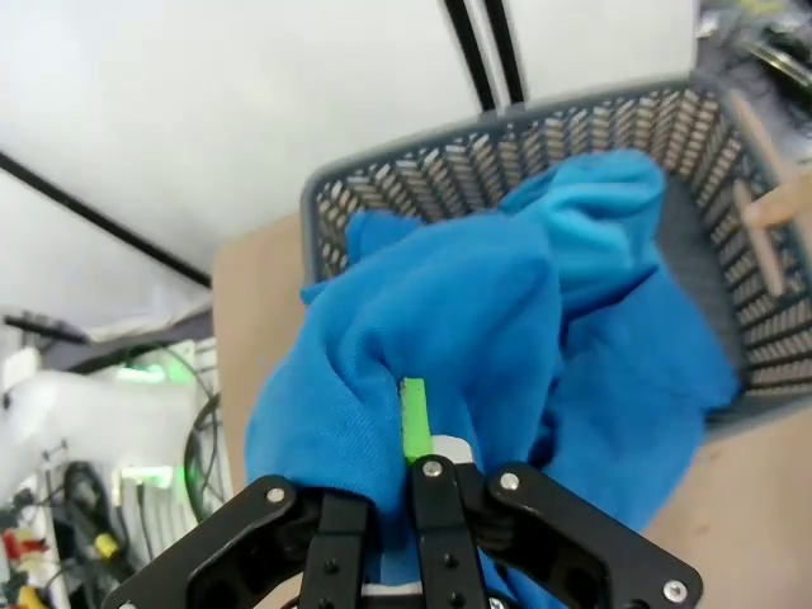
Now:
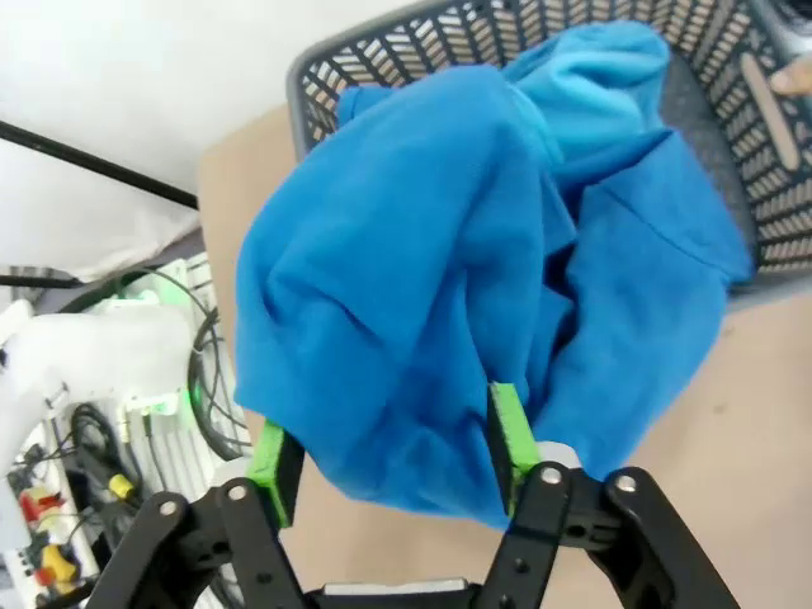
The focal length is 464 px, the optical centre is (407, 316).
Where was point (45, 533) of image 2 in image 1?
[24, 573]
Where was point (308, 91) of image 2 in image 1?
[322, 208]
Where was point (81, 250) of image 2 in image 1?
[96, 310]
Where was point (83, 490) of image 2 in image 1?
[68, 541]
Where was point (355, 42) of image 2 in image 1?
[369, 165]
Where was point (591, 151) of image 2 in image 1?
[580, 283]
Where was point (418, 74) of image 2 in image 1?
[423, 197]
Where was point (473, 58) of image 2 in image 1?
[477, 185]
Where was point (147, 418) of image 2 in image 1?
[141, 487]
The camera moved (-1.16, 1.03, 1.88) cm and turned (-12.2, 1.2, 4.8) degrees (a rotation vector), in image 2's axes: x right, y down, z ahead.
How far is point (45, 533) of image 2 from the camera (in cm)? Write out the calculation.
Same point in image 1: (24, 573)
Lens distortion: too large to triangulate
Estimated depth ≈ 60.6 cm
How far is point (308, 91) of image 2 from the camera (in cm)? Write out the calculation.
Same point in image 1: (322, 208)
Lens distortion: too large to triangulate
Estimated depth ≈ 27.3 cm
